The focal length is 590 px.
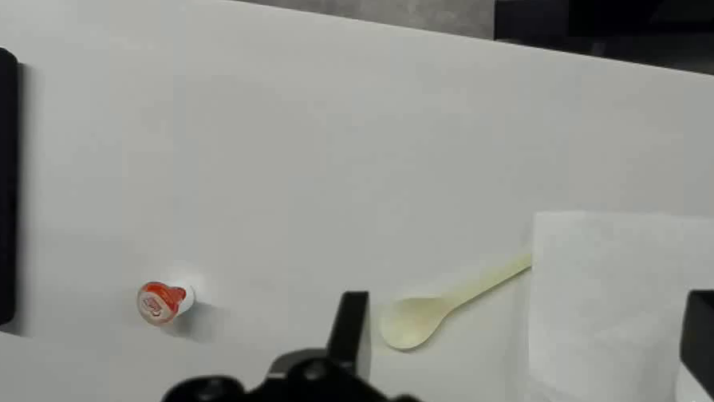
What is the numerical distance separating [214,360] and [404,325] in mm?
166

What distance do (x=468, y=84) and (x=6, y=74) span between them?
361 mm

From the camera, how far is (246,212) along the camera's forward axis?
468mm

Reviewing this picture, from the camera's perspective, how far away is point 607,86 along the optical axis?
37.8cm

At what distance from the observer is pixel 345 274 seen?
447 millimetres

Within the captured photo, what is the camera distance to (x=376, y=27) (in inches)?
16.70

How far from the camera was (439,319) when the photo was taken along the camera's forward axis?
42.4 cm

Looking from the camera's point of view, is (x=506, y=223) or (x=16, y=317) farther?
(x=16, y=317)

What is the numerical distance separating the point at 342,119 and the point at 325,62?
0.042m

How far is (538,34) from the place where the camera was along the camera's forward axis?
44.17 inches

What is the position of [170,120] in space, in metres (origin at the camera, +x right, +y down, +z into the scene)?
(-0.144, -0.062, 0.482)

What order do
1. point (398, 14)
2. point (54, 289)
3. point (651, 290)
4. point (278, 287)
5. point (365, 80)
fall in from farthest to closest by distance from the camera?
point (398, 14) > point (54, 289) > point (278, 287) > point (365, 80) > point (651, 290)

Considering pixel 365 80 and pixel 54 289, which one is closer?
pixel 365 80

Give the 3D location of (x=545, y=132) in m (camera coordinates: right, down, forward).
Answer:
(0.129, -0.047, 0.392)

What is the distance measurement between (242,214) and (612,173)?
0.277 metres

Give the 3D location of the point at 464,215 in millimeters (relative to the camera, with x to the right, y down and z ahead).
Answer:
(77, 11, 414)

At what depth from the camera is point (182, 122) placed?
0.478 m

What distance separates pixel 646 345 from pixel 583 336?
4.3cm

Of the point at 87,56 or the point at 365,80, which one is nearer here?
the point at 365,80

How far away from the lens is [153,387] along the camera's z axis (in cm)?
51.0

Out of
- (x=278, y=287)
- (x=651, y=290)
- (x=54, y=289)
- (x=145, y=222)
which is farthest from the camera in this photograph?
(x=54, y=289)

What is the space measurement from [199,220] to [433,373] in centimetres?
22.0

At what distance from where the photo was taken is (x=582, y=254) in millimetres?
391
